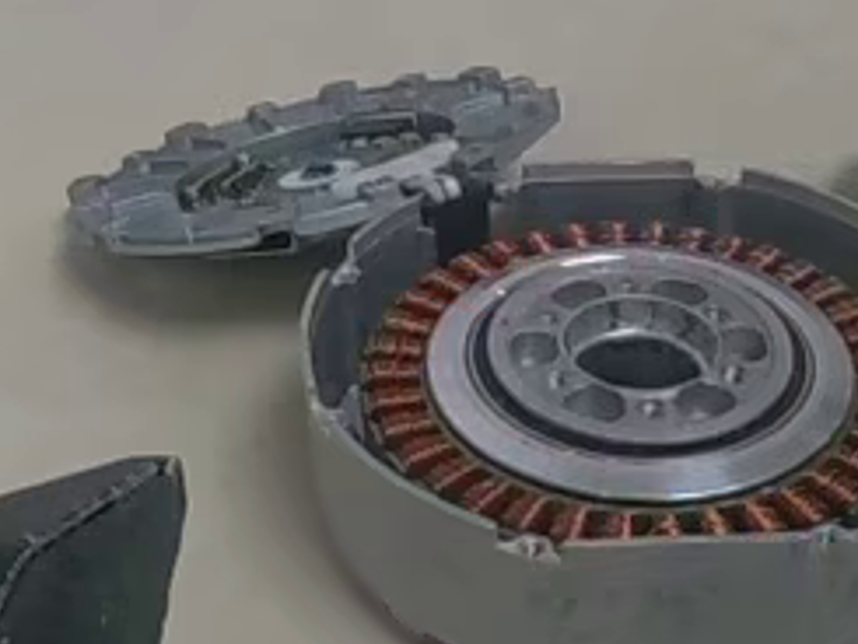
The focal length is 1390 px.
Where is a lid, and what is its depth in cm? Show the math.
Location: (313, 159)
Opposite edges: (78, 237), (557, 104)
Apparent span = √((557 − 78)² + (237 − 104)²) = 497 px
Real span ≈ 9.1 cm
Distance = focal length × real span / apparent span = 1390 × 9.1 / 497 = 25.5 cm
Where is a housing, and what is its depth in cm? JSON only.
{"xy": [642, 411], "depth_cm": 18.5}
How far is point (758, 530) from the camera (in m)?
0.17
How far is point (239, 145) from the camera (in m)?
0.25
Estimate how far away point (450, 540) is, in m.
0.17
